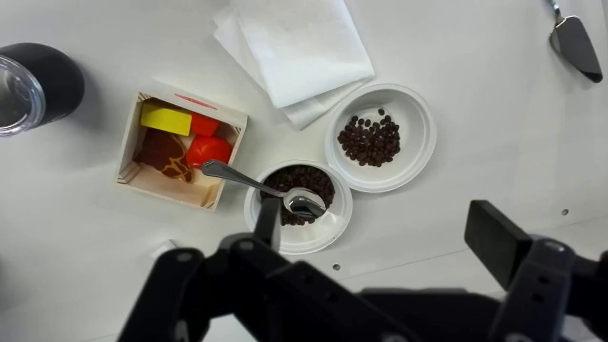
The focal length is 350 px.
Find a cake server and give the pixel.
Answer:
[577, 47]

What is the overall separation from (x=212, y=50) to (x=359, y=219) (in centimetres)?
34.2

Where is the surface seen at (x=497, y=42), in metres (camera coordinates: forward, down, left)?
(0.488, -0.182, -0.266)

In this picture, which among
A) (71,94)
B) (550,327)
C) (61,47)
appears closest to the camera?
(550,327)

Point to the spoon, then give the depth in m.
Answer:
(304,202), 0.519 m

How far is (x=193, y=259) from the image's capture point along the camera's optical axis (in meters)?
0.106

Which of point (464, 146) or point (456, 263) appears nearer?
point (464, 146)

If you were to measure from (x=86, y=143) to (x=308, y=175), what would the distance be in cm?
30.8

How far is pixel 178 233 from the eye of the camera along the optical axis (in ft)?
1.805

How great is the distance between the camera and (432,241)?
2.029 ft

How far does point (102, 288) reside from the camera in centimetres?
57.5

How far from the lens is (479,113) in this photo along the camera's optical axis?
53.0cm

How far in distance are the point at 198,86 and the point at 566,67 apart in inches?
20.97

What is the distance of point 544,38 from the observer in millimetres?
495

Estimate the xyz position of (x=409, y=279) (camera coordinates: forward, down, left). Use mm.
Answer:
(648, 200, -191)

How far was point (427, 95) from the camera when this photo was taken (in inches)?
20.00

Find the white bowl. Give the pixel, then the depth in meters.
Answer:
(313, 239), 0.552 meters

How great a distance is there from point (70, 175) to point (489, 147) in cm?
63.0

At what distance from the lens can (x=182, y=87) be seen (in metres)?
0.461

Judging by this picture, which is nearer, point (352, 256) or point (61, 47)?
point (61, 47)
